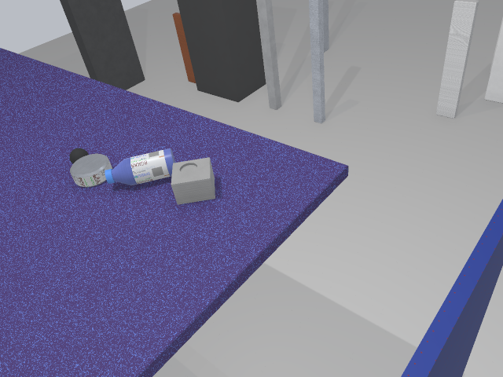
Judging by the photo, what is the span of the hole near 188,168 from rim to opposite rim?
3.6 cm
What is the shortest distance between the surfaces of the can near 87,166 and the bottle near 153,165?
1.9 cm
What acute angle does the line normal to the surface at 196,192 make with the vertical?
90°
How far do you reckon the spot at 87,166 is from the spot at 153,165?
16.3 cm
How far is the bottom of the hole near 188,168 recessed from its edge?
0.5 cm
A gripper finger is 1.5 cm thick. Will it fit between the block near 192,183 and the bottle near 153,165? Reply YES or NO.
NO
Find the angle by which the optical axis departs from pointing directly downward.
51°
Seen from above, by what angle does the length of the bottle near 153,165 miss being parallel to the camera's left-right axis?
13°
